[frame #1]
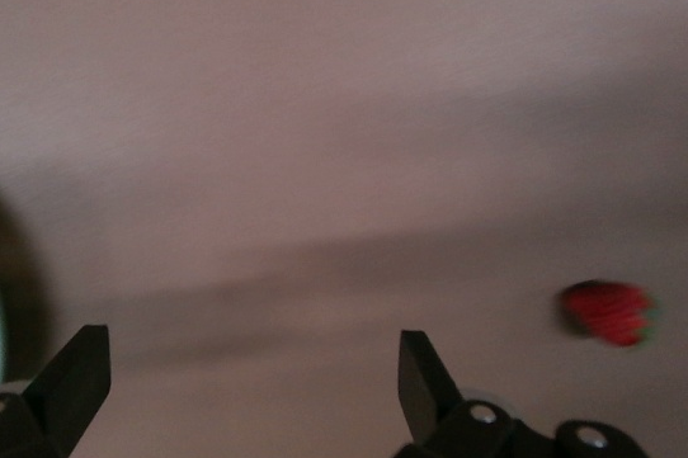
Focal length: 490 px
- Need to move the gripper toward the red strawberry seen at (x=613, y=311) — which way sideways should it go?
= right
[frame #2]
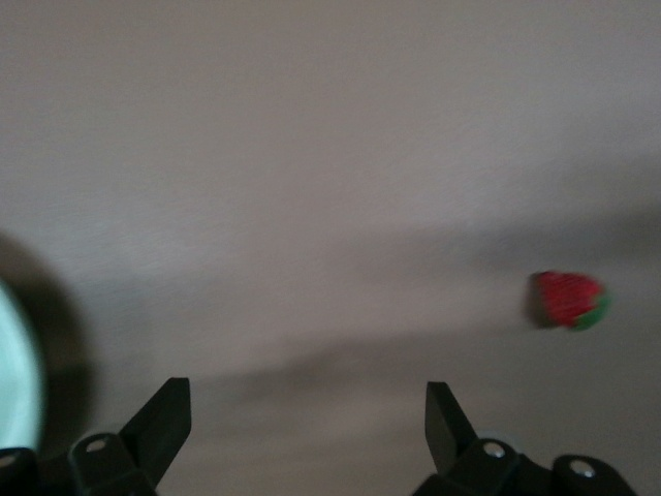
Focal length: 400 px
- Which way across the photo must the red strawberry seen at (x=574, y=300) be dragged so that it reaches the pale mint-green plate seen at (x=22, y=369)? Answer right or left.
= left
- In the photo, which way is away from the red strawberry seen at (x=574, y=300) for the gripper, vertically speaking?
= down
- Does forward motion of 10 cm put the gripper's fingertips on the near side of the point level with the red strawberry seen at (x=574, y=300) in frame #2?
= No
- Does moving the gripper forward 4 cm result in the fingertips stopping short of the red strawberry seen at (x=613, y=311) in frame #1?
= Yes
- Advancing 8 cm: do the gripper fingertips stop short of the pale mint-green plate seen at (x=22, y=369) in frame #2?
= No
